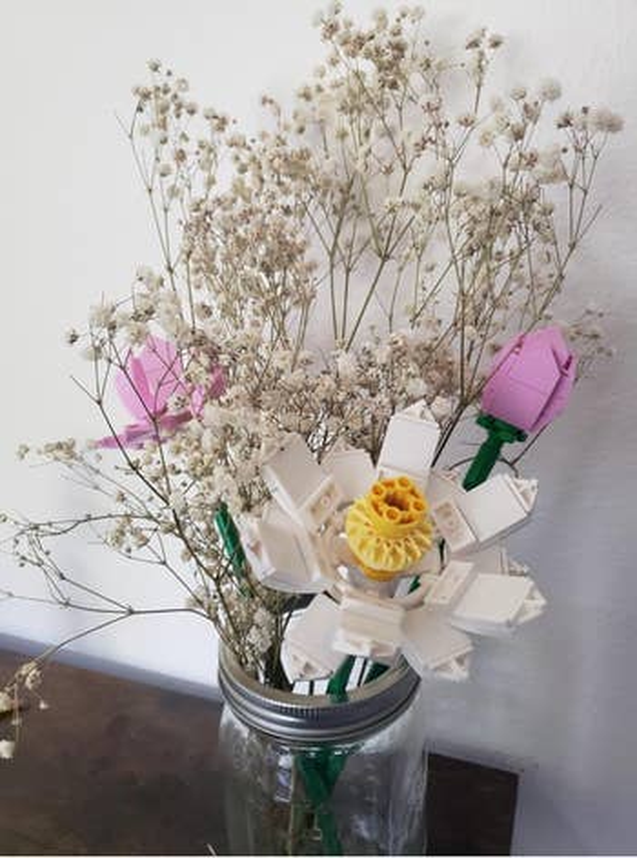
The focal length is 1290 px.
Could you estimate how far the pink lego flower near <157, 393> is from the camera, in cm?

52 cm.

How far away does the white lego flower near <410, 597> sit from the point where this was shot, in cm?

47 cm.

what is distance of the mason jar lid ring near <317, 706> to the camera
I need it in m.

0.50 m.

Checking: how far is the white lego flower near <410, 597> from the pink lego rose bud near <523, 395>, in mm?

95 mm.

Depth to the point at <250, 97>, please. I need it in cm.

58 cm.

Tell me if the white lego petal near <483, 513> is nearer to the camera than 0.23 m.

Nope.

